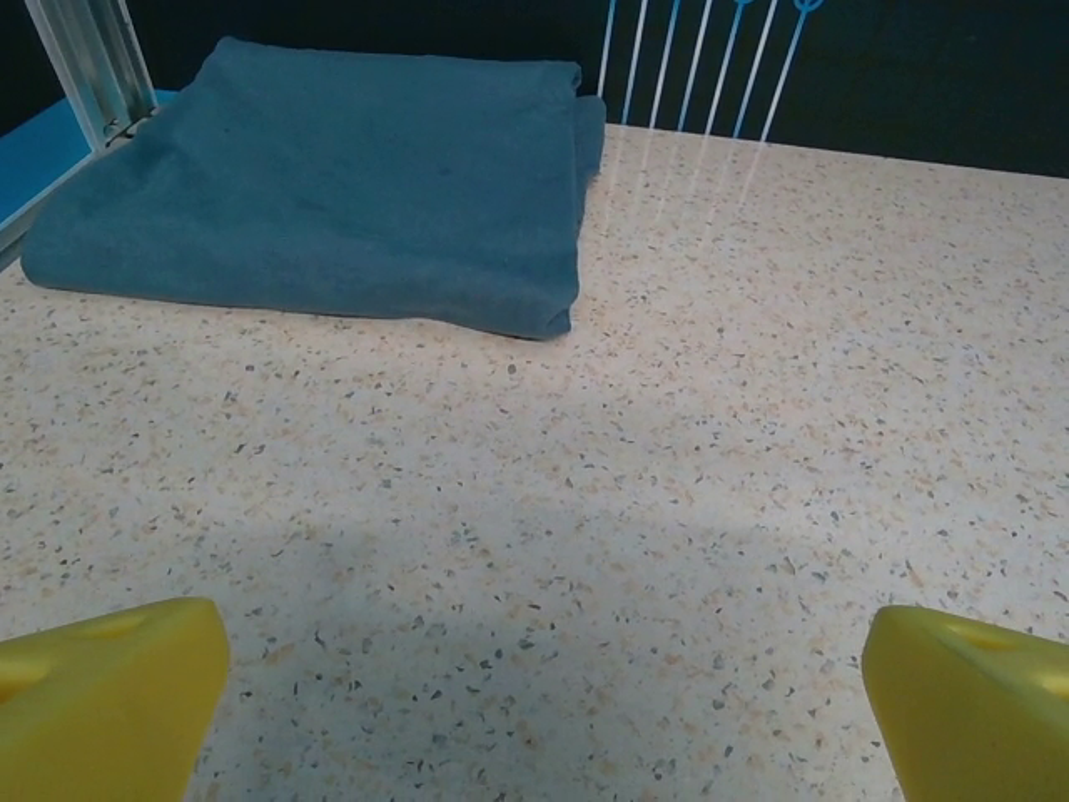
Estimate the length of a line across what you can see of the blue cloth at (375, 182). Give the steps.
Physical span ≈ 20.6 cm
Edges: (110, 155), (582, 204)
Span in pixels = √((582 − 110)² + (204 − 155)²) = 475 px
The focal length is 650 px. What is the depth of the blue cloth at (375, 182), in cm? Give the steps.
Depth = focal length × physical span ÷ span in pixels = 650 × 20.6 ÷ 475 = 28.2 cm
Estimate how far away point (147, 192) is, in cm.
26.6
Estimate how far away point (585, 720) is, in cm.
16.5
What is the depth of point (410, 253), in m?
0.261
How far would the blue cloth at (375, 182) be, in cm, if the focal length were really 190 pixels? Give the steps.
Depth = focal length × physical span ÷ span in pixels = 190 × 20.6 ÷ 475 = 8.2 cm
